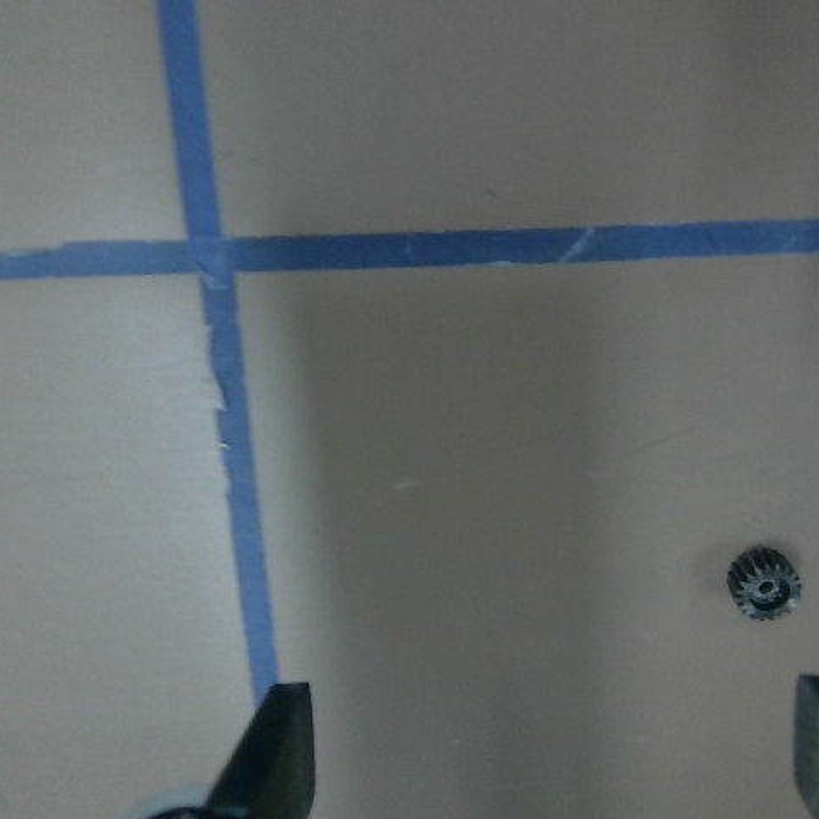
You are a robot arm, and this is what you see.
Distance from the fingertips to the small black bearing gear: 13 cm.
